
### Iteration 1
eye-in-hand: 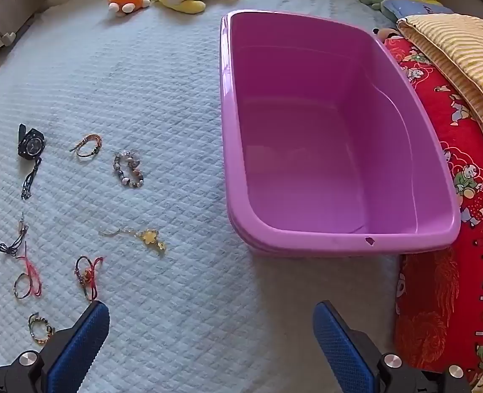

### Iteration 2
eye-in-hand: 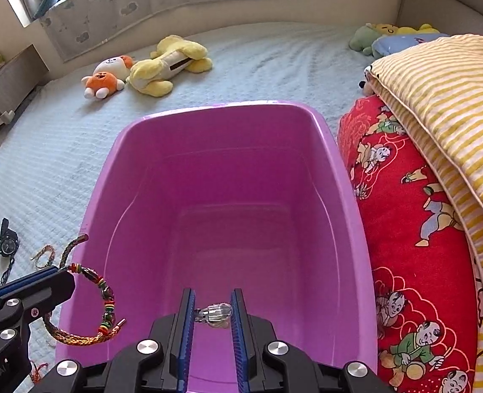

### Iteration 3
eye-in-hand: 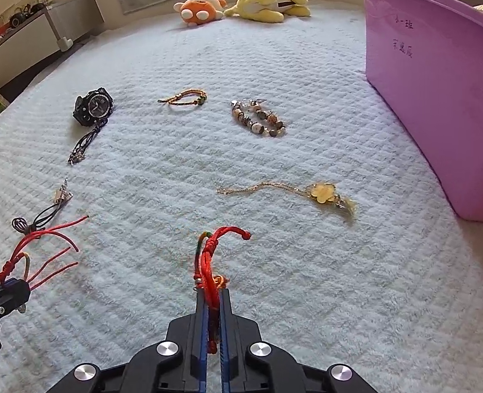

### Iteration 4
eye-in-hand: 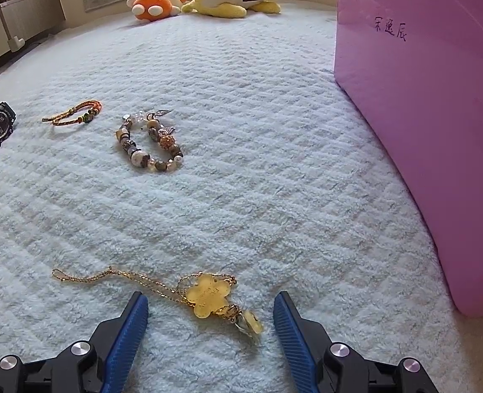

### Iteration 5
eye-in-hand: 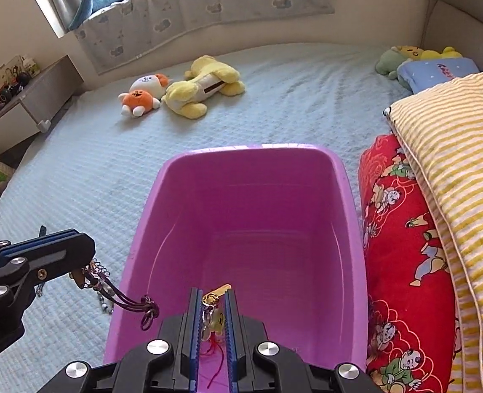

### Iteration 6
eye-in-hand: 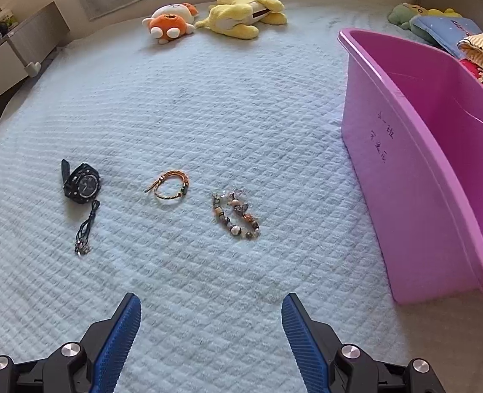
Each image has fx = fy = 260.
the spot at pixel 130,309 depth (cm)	9.0
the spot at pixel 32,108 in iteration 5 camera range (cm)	79.3
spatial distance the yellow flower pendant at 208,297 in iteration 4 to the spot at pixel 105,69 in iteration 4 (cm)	36.9
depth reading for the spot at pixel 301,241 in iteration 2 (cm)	36.5
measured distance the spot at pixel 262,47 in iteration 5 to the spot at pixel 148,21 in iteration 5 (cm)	51.1
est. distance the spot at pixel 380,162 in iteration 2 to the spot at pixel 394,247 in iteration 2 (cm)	10.2
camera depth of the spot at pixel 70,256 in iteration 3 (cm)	19.3
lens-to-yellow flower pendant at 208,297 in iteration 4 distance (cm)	10.7
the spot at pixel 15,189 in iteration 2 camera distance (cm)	54.6
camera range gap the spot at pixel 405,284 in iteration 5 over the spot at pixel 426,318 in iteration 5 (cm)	4.2
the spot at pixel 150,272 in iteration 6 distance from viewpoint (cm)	30.7
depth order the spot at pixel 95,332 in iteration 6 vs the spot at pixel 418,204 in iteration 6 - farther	spot at pixel 418,204 in iteration 6
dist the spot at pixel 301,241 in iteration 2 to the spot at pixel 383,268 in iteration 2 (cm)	16.4
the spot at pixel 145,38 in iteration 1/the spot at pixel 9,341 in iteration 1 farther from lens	spot at pixel 145,38 in iteration 1
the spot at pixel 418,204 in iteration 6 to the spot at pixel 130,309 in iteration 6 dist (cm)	24.4
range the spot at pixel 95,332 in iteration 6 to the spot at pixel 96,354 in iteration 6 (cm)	1.2
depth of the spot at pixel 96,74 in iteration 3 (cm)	51.2
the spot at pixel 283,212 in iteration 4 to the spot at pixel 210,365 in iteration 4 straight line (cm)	8.8
